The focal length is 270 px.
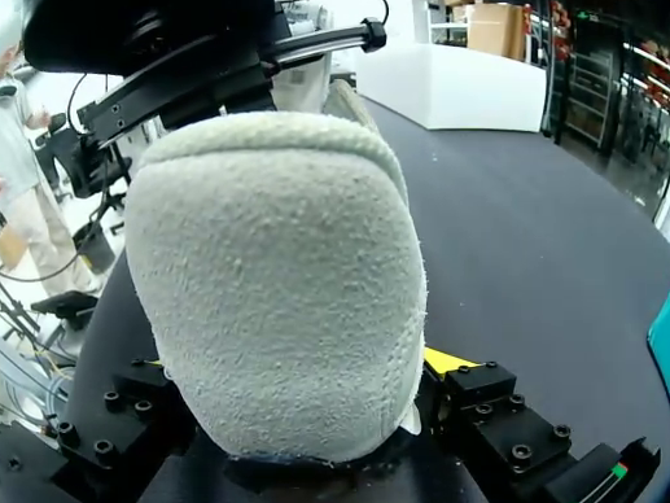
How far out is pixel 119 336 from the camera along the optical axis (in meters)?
0.14

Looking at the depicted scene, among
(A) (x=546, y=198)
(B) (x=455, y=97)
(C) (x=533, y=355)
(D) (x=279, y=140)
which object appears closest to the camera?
(D) (x=279, y=140)

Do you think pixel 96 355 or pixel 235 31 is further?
pixel 96 355

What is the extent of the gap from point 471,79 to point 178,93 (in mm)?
440

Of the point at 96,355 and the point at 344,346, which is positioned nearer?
the point at 344,346

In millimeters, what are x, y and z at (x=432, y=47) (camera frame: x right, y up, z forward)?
(147, 294, 298)

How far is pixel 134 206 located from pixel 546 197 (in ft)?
1.12

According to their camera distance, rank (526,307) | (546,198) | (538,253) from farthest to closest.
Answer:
(546,198), (538,253), (526,307)

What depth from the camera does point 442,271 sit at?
0.550ft

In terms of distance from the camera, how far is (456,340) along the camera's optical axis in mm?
130

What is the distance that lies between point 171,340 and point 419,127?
449 millimetres

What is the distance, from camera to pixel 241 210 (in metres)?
0.04

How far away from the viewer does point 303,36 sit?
9.2 centimetres

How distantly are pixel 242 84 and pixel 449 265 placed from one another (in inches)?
6.19

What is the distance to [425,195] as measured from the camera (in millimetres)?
240

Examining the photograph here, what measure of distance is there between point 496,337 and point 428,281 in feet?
0.18

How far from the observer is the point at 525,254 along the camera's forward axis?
0.568 feet

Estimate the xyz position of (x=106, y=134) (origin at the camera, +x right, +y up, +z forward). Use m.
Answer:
(-0.097, 0.051, 0.079)

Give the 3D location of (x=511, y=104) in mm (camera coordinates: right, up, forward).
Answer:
(334, 272, 380)

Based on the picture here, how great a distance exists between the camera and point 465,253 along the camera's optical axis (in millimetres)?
179

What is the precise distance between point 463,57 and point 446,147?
0.545 ft

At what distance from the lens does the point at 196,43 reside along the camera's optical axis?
0.07 metres

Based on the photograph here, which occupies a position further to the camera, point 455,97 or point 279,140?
point 455,97
